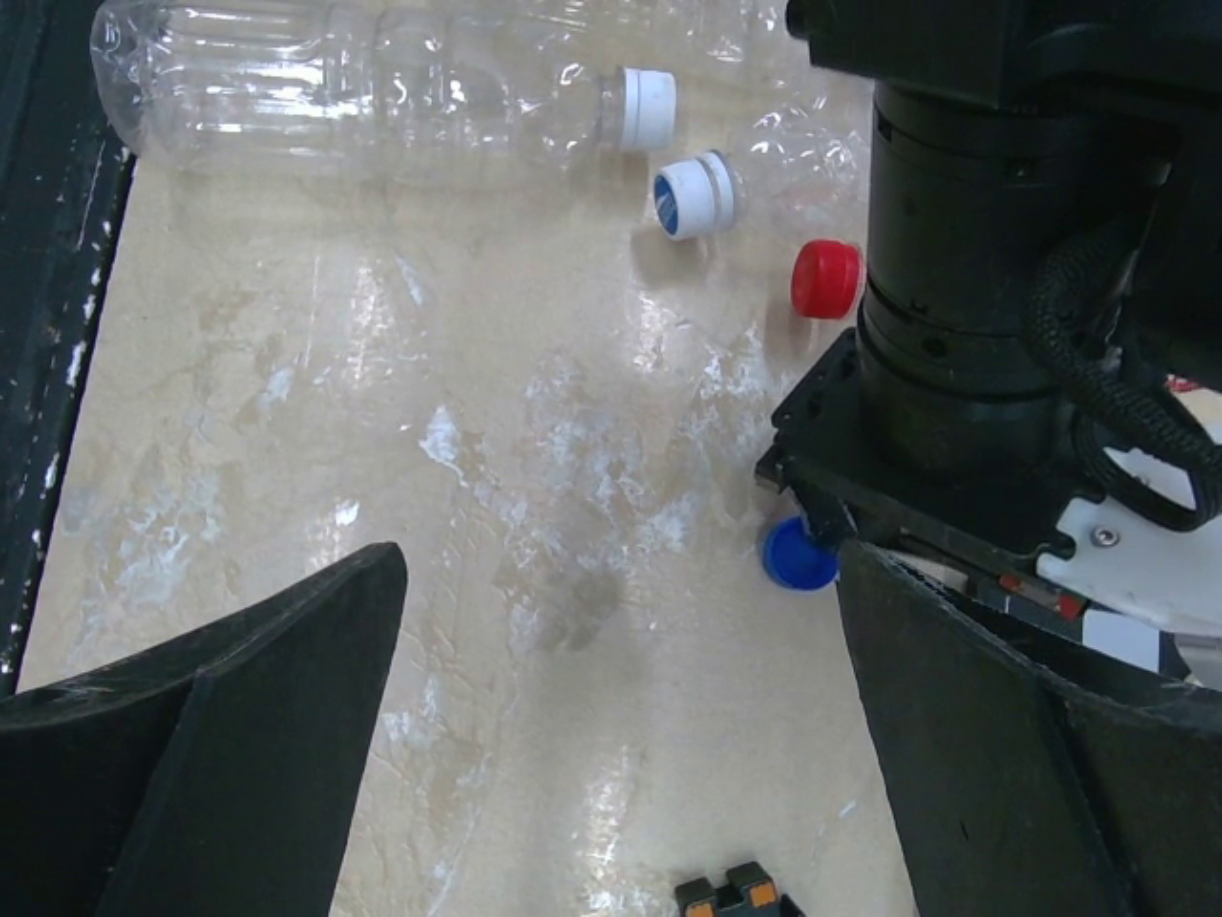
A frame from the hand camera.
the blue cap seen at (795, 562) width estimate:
2 centimeters
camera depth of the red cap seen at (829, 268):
30 centimeters
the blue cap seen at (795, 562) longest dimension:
3 centimeters
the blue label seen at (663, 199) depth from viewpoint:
31 centimeters
